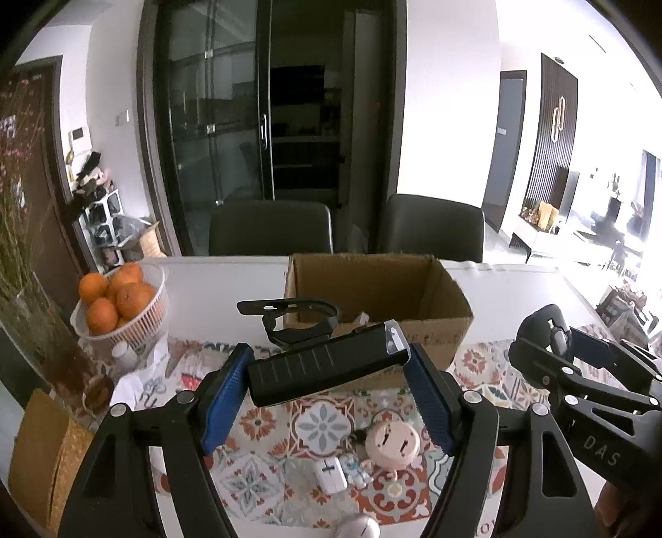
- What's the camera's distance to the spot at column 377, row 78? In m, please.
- 1.130 metres.
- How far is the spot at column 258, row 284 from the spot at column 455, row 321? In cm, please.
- 43.7 centimetres.
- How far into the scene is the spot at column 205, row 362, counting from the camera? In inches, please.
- 13.6 inches.
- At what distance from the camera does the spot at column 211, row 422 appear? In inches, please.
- 2.5 inches.
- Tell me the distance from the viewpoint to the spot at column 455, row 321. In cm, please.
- 27.0 centimetres.
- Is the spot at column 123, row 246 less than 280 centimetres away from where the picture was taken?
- Yes.
